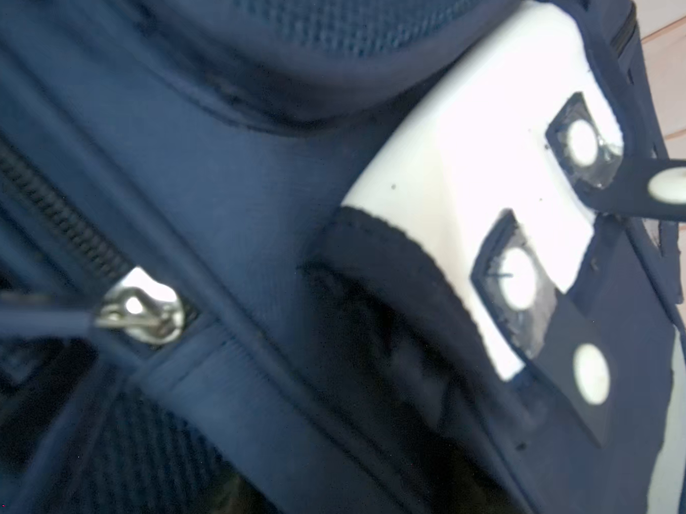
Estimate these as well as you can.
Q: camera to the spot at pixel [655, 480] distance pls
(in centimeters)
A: Estimated at 13.0 cm.
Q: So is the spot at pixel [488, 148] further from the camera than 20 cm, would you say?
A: nope
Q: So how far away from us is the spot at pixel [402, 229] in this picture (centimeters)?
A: It's about 6.6 cm away.
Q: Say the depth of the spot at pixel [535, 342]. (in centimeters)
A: Estimated at 8.2 cm.
